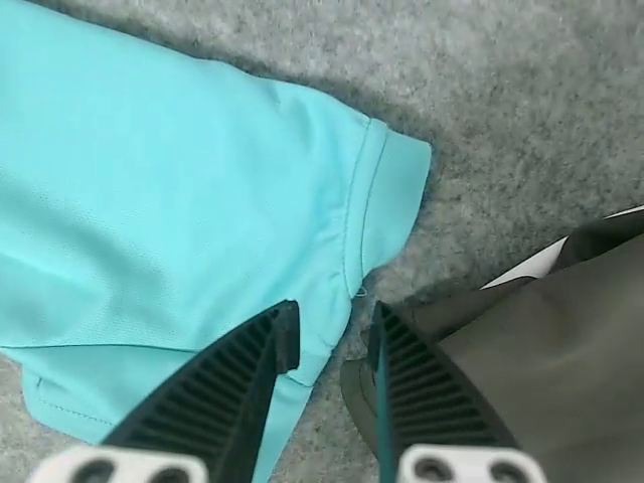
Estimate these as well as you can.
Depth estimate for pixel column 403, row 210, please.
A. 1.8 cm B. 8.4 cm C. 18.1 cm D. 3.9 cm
C.

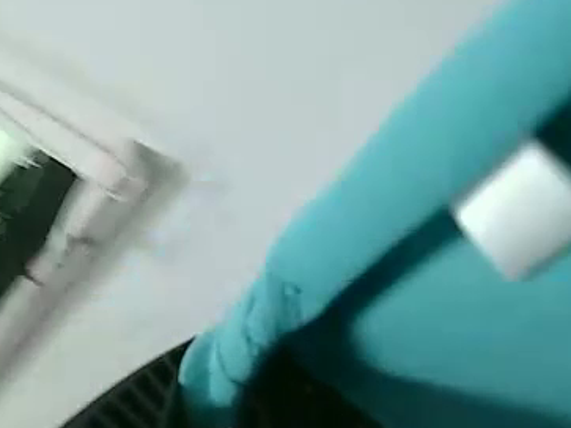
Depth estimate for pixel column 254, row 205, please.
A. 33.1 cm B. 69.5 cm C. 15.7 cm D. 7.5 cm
B.

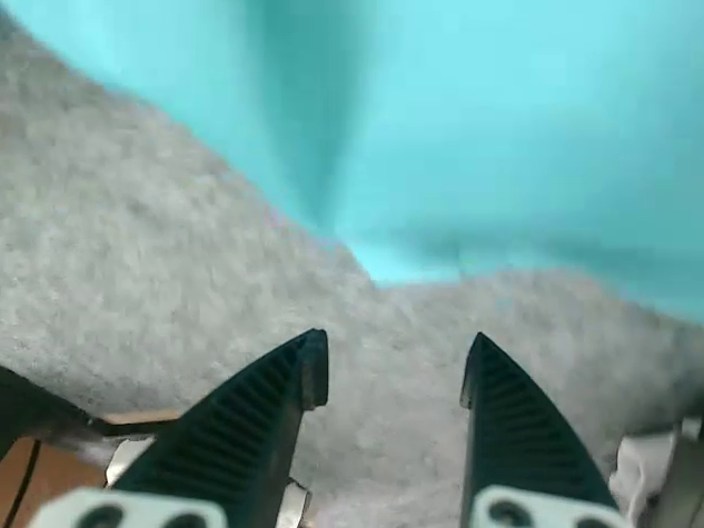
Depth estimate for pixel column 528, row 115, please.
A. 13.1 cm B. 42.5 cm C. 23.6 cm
A.

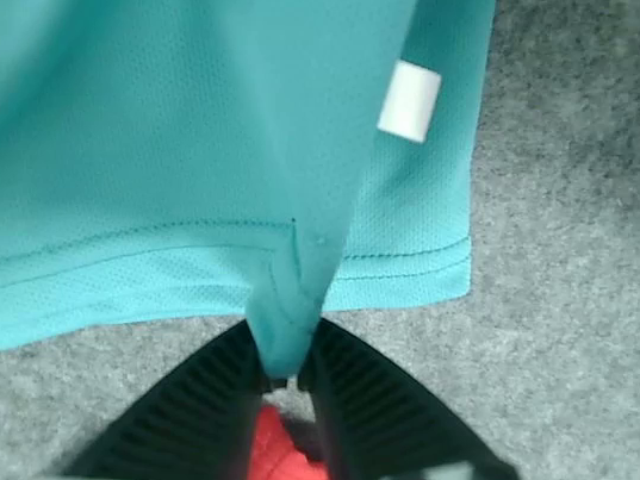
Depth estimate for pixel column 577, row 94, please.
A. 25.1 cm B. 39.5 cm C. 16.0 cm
C.

